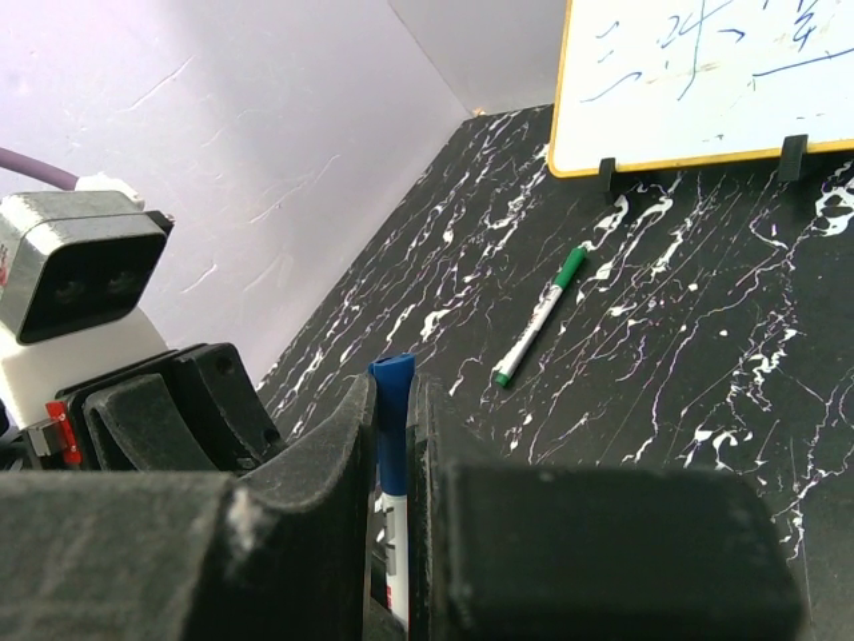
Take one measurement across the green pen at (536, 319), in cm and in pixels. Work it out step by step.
Actual size ≈ 14.4 cm
Edges: (498, 382), (582, 245)
Size in the image = √((582 - 498)² + (382 - 245)²) = 161 px
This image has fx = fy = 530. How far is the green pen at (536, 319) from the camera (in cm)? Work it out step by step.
Depth = focal length · actual size / size in the image = 530 · 14.4 / 161 = 47.4 cm
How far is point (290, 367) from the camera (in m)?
0.697
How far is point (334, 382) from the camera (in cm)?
60.5
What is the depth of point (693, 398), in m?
0.327
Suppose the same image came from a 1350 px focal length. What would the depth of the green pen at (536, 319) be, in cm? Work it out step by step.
Depth = focal length · actual size / size in the image = 1350 · 14.4 / 161 = 120.7 cm
